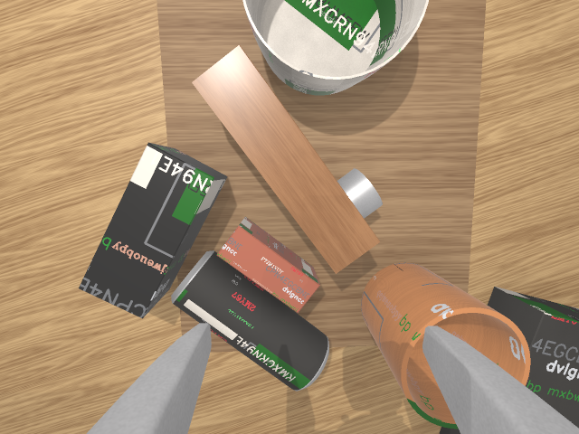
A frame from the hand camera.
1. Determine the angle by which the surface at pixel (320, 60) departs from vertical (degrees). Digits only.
90
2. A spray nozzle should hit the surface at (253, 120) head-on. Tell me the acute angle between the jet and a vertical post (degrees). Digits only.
0
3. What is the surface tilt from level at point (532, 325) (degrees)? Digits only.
89
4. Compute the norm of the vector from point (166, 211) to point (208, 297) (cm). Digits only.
7.2
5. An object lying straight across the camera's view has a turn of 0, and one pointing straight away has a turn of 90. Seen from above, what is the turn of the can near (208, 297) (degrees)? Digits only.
39
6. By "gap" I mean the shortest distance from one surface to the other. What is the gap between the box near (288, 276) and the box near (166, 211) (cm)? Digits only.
2.6
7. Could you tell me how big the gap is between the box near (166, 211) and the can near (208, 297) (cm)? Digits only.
0.8
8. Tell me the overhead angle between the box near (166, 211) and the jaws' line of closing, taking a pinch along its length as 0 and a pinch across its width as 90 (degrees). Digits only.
62
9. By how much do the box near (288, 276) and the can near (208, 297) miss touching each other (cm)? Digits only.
0.7
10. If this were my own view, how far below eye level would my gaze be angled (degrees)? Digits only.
82
